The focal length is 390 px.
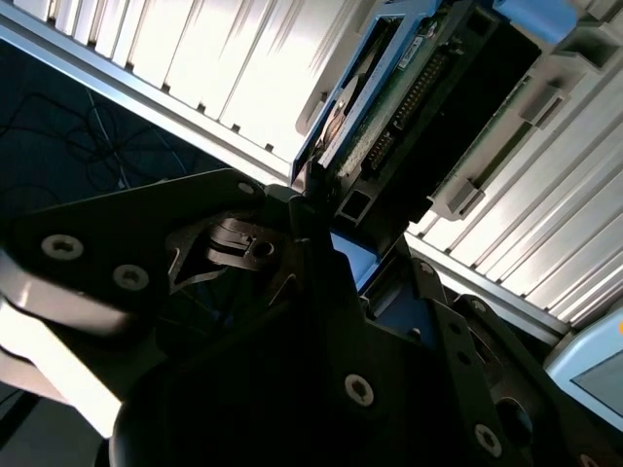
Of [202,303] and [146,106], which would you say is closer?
[146,106]

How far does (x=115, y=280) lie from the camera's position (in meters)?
0.07

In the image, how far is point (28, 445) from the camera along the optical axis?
2.840 feet

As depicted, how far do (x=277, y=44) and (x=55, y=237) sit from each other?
0.34 m

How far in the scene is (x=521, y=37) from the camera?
0.332ft

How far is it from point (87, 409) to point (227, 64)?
36.5 centimetres

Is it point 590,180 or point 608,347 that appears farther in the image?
point 608,347

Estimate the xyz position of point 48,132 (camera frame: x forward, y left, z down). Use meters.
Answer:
(1.281, 0.881, -0.333)

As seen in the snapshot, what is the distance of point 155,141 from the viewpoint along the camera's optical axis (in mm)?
1277

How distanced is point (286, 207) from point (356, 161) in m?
0.03

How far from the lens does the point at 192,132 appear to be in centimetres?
40.7

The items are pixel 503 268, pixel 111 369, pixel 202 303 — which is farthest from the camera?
pixel 202 303

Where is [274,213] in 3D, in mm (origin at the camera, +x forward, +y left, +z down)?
(118, 11, -6)

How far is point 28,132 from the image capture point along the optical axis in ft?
4.21

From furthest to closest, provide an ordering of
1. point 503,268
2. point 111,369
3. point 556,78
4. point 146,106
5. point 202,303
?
point 202,303
point 503,268
point 146,106
point 556,78
point 111,369

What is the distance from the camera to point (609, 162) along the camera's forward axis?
391mm

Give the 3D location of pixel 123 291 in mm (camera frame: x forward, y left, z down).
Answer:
(67, 33, 11)

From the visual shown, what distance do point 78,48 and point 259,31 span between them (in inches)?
7.10

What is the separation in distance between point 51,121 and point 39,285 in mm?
1496

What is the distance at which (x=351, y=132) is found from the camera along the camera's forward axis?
14.4 cm

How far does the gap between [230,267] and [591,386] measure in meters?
0.58

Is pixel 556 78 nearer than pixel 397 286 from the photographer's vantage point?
No

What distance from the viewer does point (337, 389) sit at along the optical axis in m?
0.06
